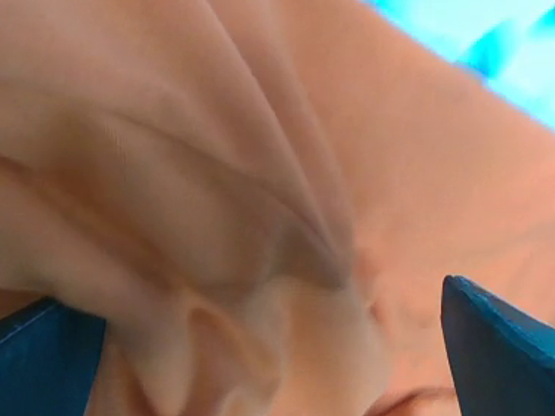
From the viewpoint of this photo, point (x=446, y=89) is 158 mm away.
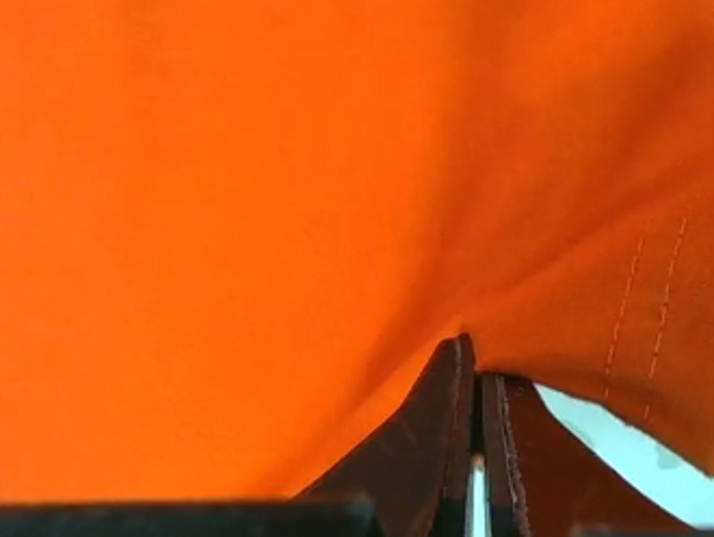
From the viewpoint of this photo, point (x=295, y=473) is 249 mm away.
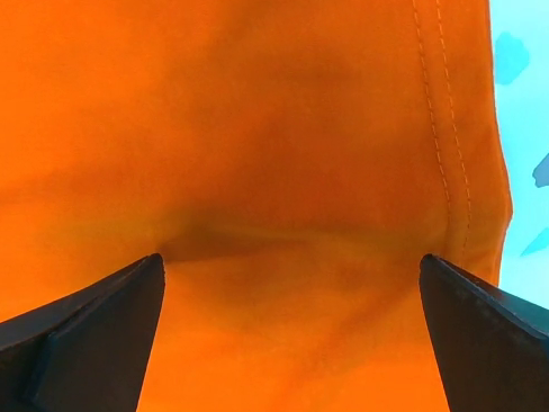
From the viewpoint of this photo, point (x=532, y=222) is 145 mm away.
